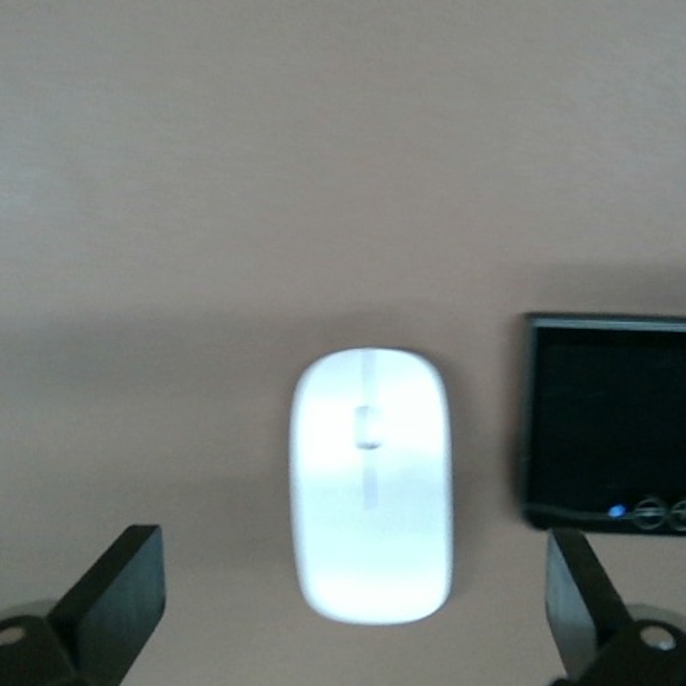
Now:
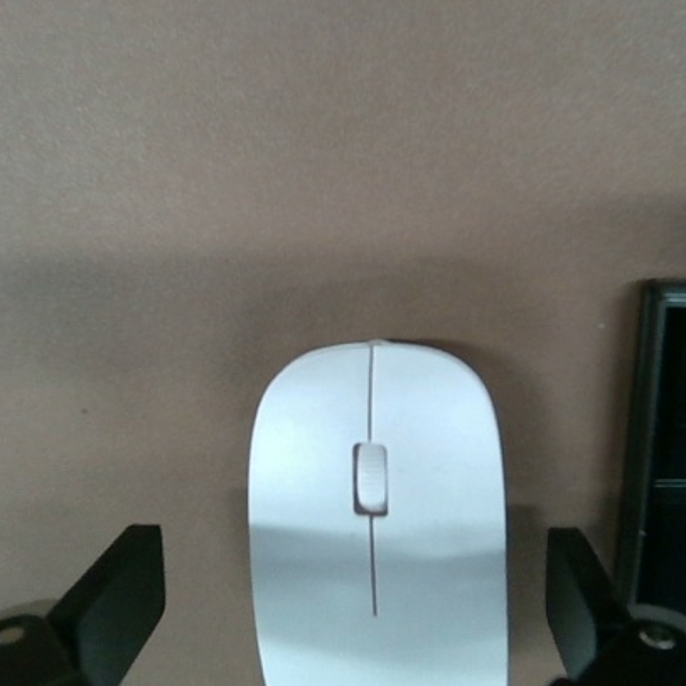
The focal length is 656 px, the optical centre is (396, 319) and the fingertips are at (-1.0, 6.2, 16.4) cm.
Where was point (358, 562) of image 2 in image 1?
[359, 477]
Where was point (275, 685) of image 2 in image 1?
[308, 555]
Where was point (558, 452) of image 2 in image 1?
[480, 412]
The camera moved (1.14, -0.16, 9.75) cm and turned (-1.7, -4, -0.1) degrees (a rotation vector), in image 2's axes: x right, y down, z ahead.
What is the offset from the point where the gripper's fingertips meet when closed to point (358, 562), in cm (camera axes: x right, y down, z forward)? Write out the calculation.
Same point in image 1: (359, 477)
Lens distortion: small
Corrected for the turn = (359, 477) rotated by (1.7, 4, 0.1) degrees = (405, 456)
Disparity in y = 456 - 562 = -106 px
Pixels from centre = 456 - 319 = 137 px
Depth = (focal length * move down - pixels from centre * move ahead) / disparity = (656 * (-0.16) - 137 * 9.75) / (-106) = (-104.96 - 1335.75) / (-106) = -1440.71 / (-106) = 13.6 cm
Right of the camera = (x - centre x) * depth / focal length = (358 - 396) * 13.6 / 656 = -0.8 cm
Down from the camera = (y - centre y) * depth / focal length = (562 - 319) * 13.6 / 656 = 5.0 cm
From the fingertips = (right, down, depth) - fingertips = (-0.8, 5.0, 13.6) - (-1.0, 6.2, 16.4) = (0.2, -1.2, -2.8) cm
Between the fingers? maybe
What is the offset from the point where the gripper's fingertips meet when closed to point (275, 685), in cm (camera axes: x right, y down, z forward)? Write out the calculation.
Same point in image 1: (308, 555)
Lens distortion: small
Corrected for the turn = (308, 555) rotated by (1.7, 4, 0.1) degrees = (355, 532)
Disparity in y = 532 - 685 = -153 px
Pixels from centre = 532 - 319 = 213 px
Depth = (focal length * move down - pixels from centre * move ahead) / disparity = (656 * (-0.16) - 213 * 9.75) / (-153) = (-104.96 - 2076.75) / (-153) = -2181.71 / (-153) = 14.3 cm
Right of the camera = (x - centre x) * depth / focal length = (275 - 396) * 14.3 / 656 = -2.6 cm
Down from the camera = (y - centre y) * depth / focal length = (685 - 319) * 14.3 / 656 = 8.0 cm
From the fingertips = (right, down, depth) - fingertips = (-2.6, 8.0, 14.3) - (-1.0, 6.2, 16.4) = (-1.6, 1.8, -2.1) cm
Between the fingers? maybe
